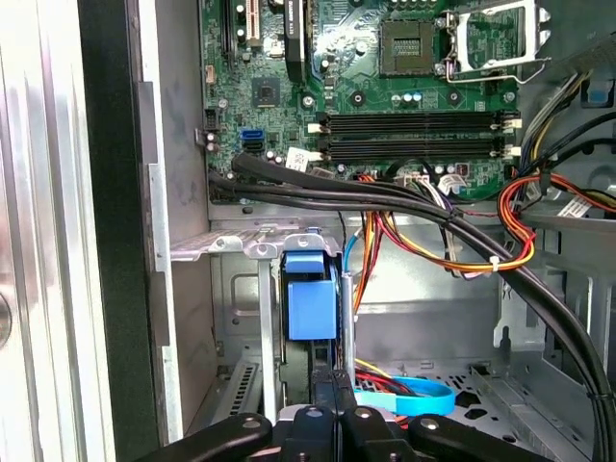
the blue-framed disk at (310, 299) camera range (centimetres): 17
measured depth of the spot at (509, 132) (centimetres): 29
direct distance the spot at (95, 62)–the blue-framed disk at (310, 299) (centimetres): 13
